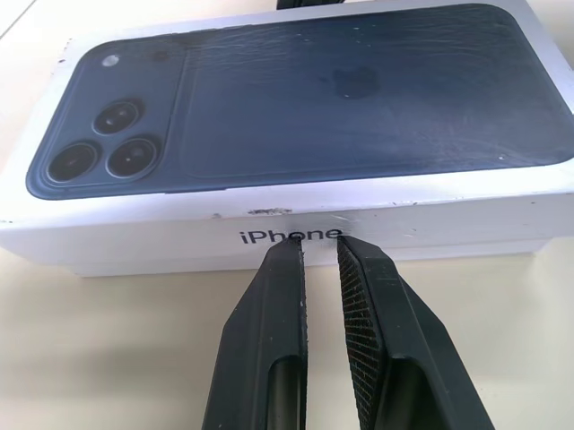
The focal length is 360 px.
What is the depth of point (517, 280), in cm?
12.0
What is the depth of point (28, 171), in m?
0.11
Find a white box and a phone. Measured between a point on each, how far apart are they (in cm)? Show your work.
White box: at (499, 210), depth ≈ 9.5 cm
Phone: at (431, 90), depth ≈ 10.6 cm
Offset across the image ≈ 3.9 cm
Depth offset = 10.6 - 9.5 = 1.1 cm
Distance = √(offset across the image² + depth offset²) = √(3.9² + 1.1²) = 4.1 cm
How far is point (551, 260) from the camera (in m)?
0.12
